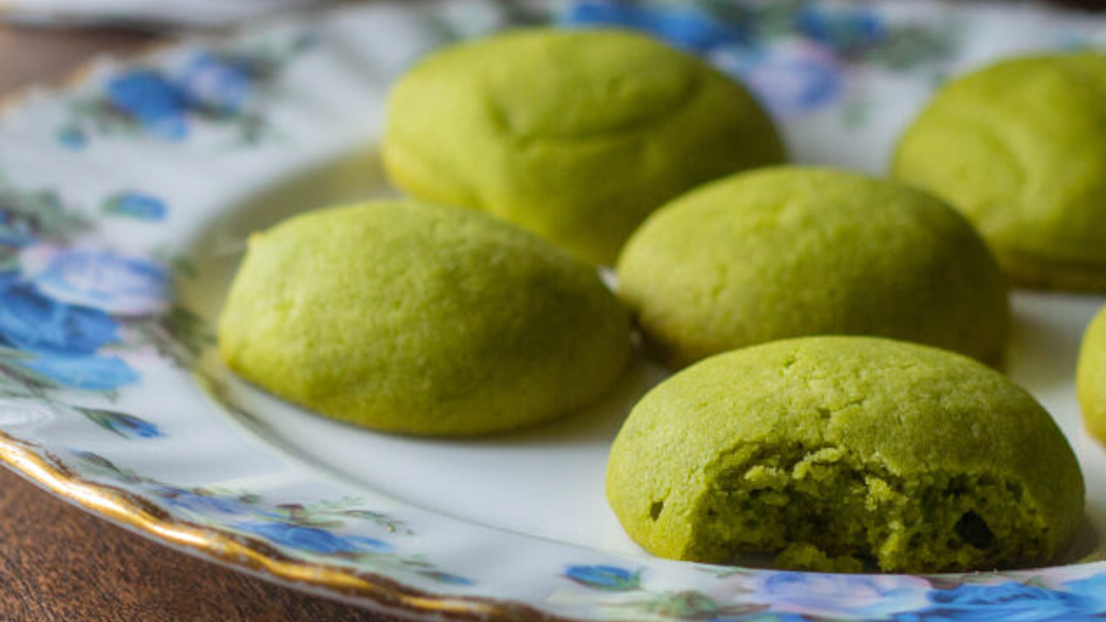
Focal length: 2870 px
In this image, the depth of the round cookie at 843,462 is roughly 0.326m.
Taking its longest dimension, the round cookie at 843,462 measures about 0.054m.
